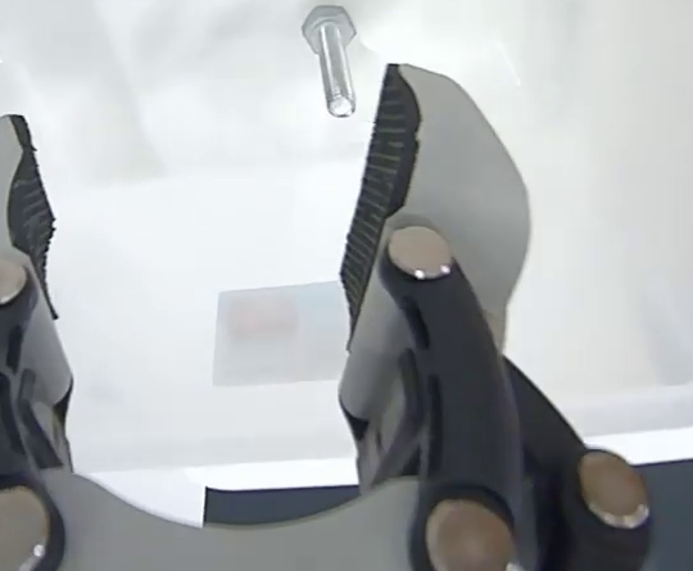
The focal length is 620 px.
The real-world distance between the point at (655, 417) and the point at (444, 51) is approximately 11 centimetres.
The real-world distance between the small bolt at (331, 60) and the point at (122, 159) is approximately 9 centimetres.
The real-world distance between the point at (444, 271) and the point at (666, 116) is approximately 15 centimetres.
